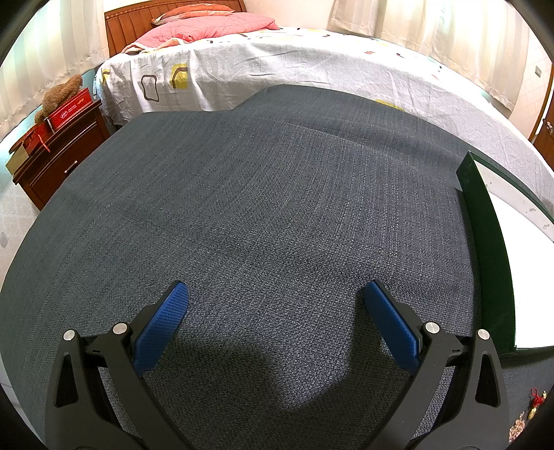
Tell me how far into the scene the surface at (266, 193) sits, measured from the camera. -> 6.0 inches
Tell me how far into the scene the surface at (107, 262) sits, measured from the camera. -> 4.6 inches
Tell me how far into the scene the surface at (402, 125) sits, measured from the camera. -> 10.3 inches
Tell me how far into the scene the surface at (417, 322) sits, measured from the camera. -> 2.6 inches
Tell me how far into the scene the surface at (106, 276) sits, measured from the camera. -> 4.3 inches
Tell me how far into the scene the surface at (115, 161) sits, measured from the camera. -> 7.5 inches
